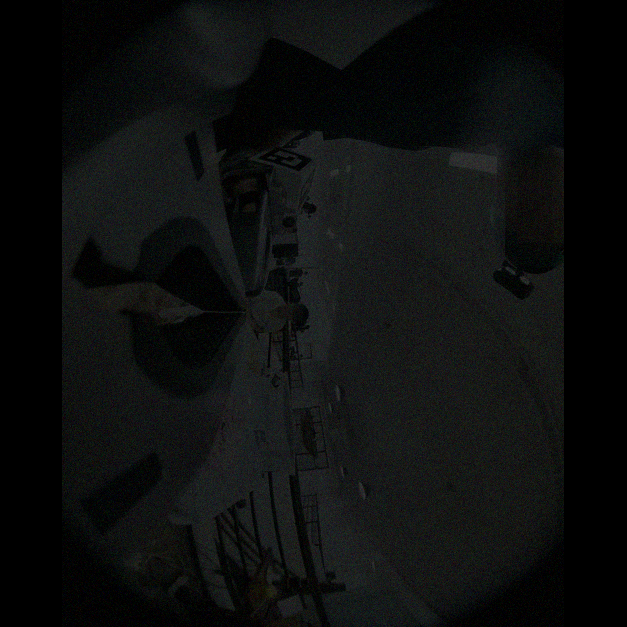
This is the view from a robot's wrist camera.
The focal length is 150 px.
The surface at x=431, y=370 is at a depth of 2.42 m.
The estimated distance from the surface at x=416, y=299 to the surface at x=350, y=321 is 1.95 m.
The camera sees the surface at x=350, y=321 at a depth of 4.26 m.
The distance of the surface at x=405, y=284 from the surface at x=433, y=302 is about 0.84 m.
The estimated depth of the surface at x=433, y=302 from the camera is 2.32 m.
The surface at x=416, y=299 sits 2.74 m from the camera.
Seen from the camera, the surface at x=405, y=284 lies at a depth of 3.01 m.
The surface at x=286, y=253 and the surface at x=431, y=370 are 3.50 m apart.
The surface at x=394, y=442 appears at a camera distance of 3.24 m.
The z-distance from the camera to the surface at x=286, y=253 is 2.20 m.
